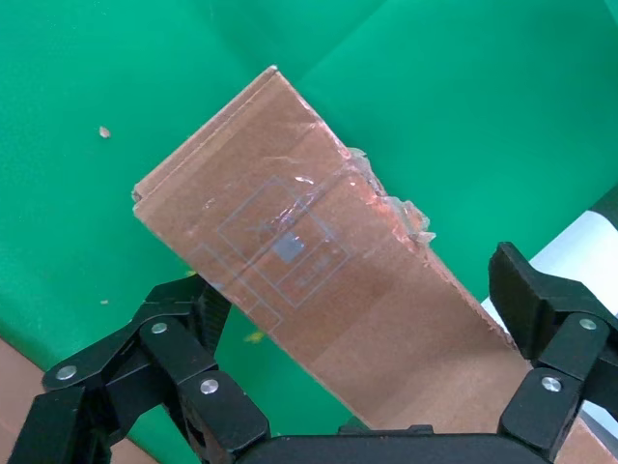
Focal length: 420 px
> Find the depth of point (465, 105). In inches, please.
I'd say 13.9in.
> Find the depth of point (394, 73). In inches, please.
I'd say 13.3in.
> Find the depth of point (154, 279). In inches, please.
I'd say 14.0in.
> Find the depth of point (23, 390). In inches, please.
I'd say 14.1in.
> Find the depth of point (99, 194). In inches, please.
I'd say 13.1in.
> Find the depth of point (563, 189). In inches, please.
I'd say 15.2in.
